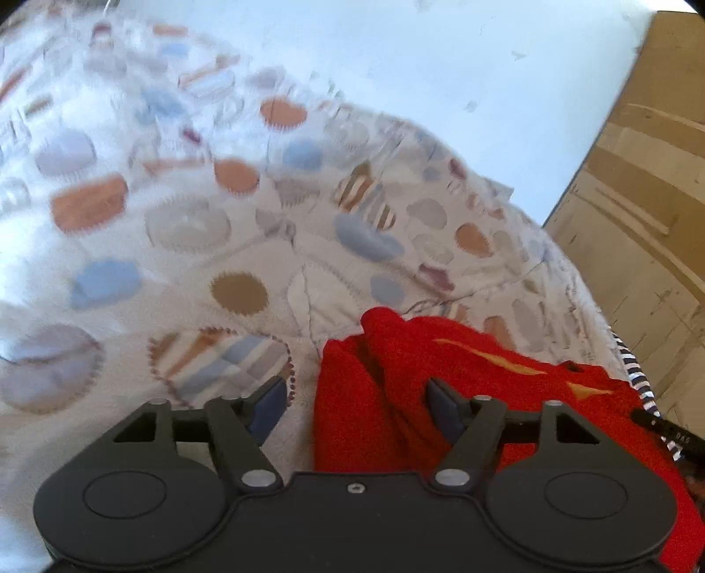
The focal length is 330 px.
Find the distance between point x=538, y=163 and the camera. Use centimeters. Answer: 120.4cm
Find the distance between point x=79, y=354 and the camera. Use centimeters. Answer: 11.5cm
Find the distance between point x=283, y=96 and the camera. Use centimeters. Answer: 36.2cm
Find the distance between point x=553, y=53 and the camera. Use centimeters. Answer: 89.3cm
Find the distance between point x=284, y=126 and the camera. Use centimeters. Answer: 34.0cm
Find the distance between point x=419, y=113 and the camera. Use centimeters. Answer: 111.7cm
